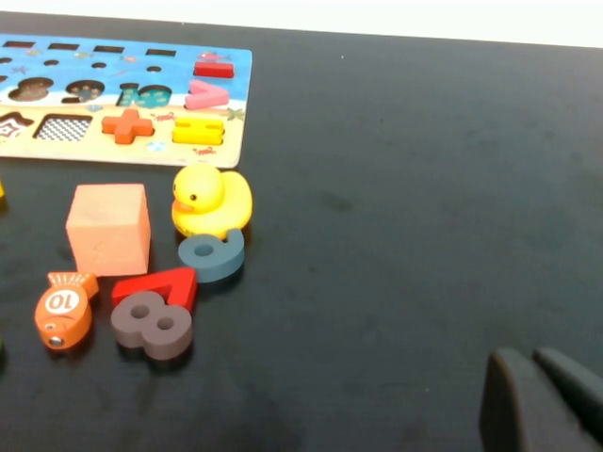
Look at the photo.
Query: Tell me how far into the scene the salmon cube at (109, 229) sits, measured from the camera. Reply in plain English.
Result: The salmon cube at (109, 229) has a depth from the camera of 29.0 cm.
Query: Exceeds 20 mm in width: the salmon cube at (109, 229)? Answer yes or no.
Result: Yes
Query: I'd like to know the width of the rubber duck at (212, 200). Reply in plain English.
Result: The rubber duck at (212, 200) is approximately 4.6 cm in width.
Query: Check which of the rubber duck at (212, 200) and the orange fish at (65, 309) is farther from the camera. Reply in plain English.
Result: Of the rubber duck at (212, 200) and the orange fish at (65, 309), the more remote from the camera is the rubber duck.
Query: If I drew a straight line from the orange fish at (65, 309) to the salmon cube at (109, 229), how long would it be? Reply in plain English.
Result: The orange fish at (65, 309) and the salmon cube at (109, 229) sit about 4.4 cm from each other.
